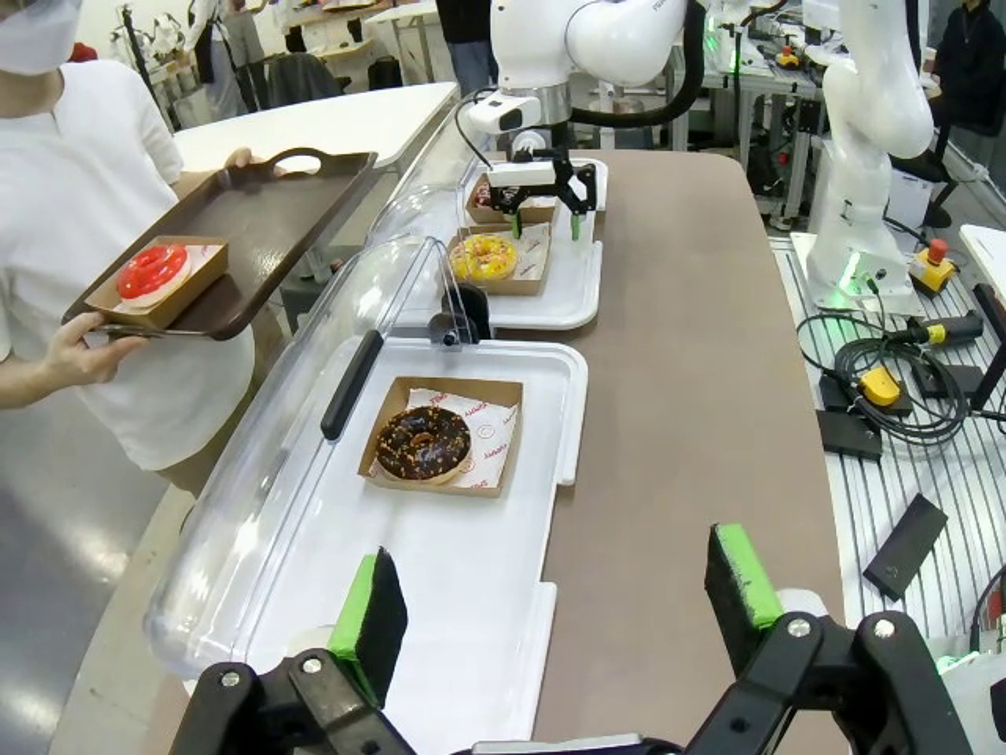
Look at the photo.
the chocolate donut how wide
(Unit: m)
Somewhere near 0.089 m.
Tell me the distance from the viewpoint to the white display tray at pixel x=469, y=554. (Unit: m)
Around 0.480 m.
